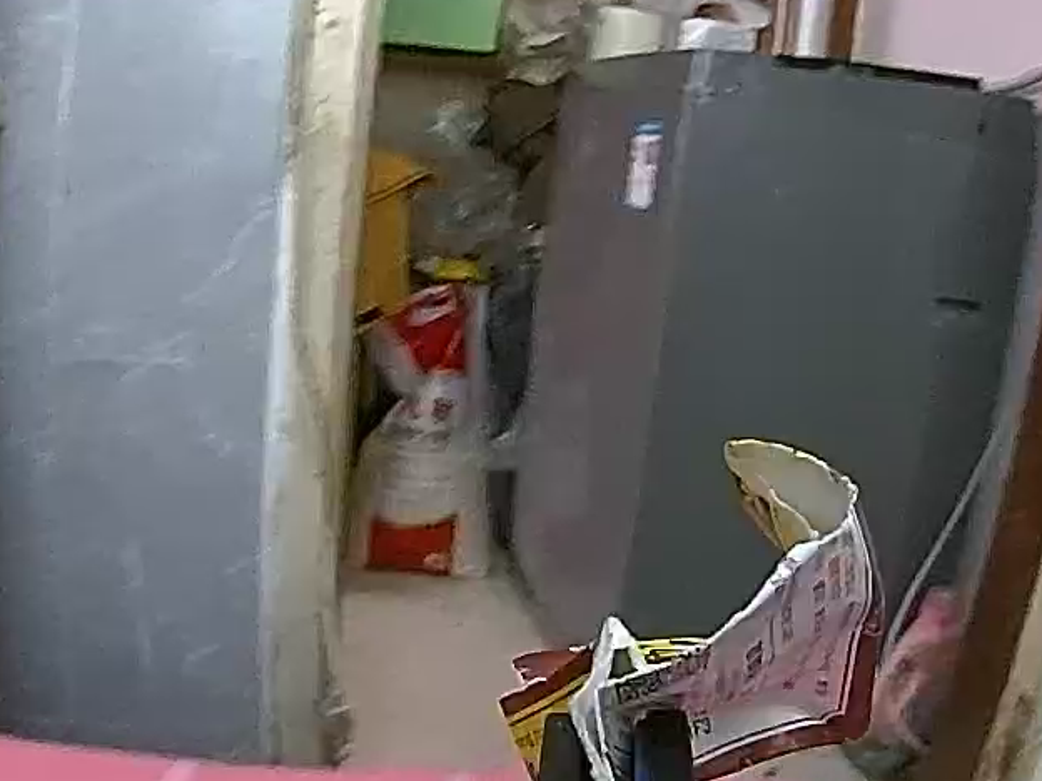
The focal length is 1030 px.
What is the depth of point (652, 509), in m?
1.15
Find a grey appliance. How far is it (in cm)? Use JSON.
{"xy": [784, 247], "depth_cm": 109.3}
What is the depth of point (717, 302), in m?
1.09
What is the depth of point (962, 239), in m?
1.15
